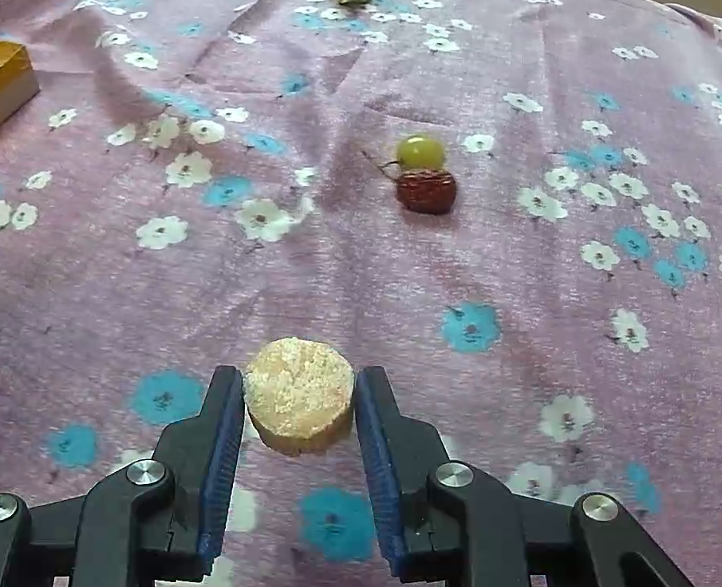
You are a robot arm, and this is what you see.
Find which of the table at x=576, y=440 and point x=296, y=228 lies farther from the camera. Point x=296, y=228
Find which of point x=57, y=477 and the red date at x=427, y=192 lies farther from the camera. The red date at x=427, y=192
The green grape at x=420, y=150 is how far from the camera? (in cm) About 23.6 cm
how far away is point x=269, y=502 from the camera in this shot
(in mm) About 154 mm
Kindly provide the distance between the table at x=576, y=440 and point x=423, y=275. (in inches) About 3.7 in
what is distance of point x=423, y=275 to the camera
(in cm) About 21.2 cm
